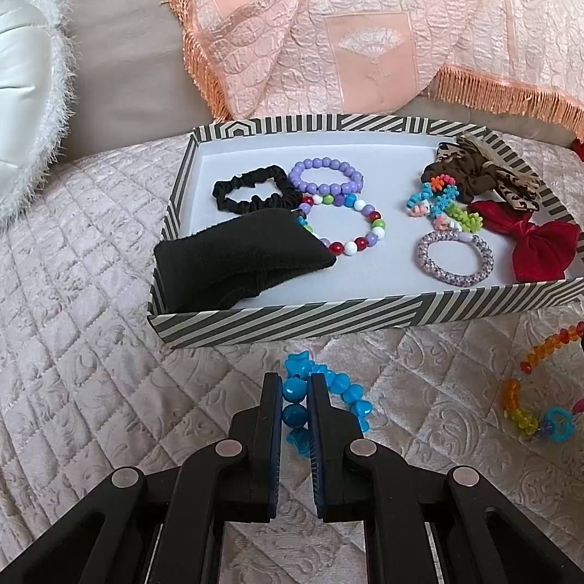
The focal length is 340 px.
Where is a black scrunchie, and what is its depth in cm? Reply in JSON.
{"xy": [261, 174], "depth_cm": 27.2}
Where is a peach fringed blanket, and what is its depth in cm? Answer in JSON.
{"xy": [285, 32], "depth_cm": 28.2}
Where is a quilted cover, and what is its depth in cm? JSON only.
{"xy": [29, 377], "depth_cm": 18.2}
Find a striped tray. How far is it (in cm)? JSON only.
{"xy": [234, 325], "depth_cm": 17.4}
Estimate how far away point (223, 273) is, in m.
0.18
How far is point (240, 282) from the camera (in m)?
0.19
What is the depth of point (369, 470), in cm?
7.2
